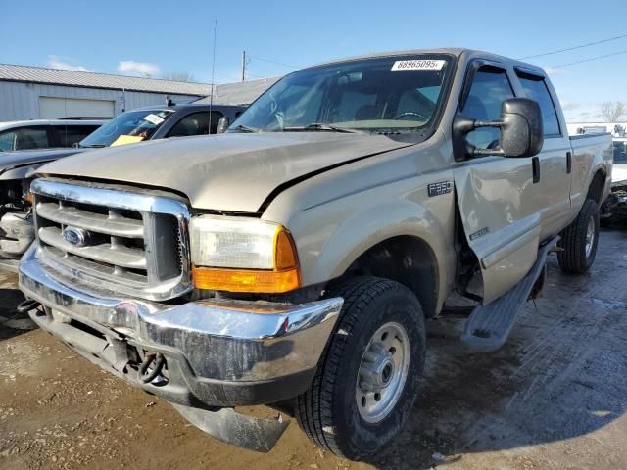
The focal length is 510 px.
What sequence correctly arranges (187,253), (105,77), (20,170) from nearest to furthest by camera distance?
(187,253) < (20,170) < (105,77)

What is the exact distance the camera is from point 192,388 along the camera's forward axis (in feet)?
6.26

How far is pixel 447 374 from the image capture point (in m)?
3.45

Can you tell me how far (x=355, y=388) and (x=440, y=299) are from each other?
0.87m

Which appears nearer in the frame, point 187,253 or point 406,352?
point 187,253

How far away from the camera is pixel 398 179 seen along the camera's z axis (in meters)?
2.45

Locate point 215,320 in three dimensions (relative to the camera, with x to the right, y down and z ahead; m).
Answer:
(-0.35, 0.31, 1.85)

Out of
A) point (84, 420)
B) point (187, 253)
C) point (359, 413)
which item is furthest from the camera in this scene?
point (84, 420)

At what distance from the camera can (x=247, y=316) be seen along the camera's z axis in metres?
1.84

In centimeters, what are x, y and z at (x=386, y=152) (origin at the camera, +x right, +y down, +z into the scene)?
(36, -41, 254)

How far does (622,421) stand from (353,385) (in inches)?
69.5

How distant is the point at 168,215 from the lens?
1979 millimetres

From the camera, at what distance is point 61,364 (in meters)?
3.58

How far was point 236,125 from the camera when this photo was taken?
3.63 metres

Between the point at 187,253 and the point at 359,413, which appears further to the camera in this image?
the point at 359,413

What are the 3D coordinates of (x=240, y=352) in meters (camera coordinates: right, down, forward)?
(-0.26, 0.41, 1.80)

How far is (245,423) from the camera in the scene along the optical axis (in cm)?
209

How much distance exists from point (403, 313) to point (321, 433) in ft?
2.20

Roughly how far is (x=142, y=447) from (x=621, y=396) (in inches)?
112

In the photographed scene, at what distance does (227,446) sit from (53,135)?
19.9 feet

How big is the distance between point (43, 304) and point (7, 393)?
3.73 feet

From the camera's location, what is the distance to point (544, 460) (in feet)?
8.36
